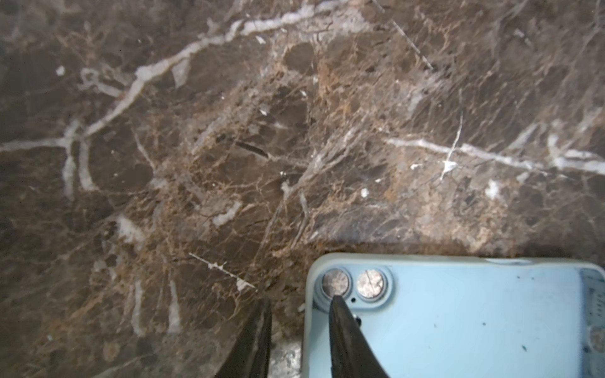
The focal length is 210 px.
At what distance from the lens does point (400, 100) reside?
108mm

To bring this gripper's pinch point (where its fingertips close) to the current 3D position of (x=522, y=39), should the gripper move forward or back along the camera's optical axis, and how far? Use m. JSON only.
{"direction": "forward", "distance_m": 0.017}

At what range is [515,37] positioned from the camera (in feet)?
0.365

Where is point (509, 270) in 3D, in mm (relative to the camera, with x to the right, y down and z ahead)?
(107, 39, 107)

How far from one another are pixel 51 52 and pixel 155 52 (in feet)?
0.154

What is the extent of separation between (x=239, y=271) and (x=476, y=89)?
148mm

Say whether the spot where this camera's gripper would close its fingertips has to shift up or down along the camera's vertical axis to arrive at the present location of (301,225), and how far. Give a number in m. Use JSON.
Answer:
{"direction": "up", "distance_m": 0.034}

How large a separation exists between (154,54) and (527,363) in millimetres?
234

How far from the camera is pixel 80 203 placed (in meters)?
0.099

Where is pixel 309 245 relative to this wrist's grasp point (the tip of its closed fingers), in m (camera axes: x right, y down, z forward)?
(0.005, -0.025, 0.010)

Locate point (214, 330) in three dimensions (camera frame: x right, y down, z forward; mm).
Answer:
(-41, 63, 101)

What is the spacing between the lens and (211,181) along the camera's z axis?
102mm

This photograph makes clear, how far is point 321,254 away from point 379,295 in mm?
34

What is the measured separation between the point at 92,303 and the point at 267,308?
84mm

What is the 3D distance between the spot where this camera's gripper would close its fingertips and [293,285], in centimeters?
1.2

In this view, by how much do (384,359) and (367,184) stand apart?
8.0 cm

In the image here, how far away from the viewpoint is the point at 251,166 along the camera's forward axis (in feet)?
0.339

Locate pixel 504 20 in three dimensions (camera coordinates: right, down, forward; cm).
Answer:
(10.7, -8.3, 11.1)

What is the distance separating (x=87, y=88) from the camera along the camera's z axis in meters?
0.100

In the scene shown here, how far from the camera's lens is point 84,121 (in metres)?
0.099

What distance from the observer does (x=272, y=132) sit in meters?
0.104

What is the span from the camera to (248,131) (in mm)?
104
